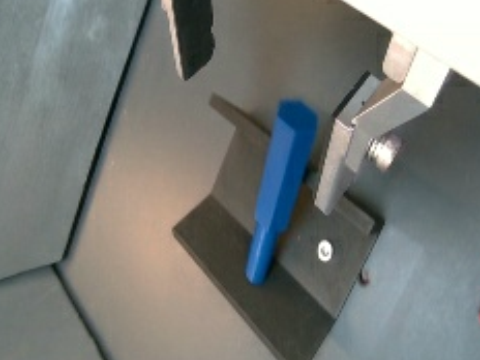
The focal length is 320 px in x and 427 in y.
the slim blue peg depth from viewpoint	6 inches
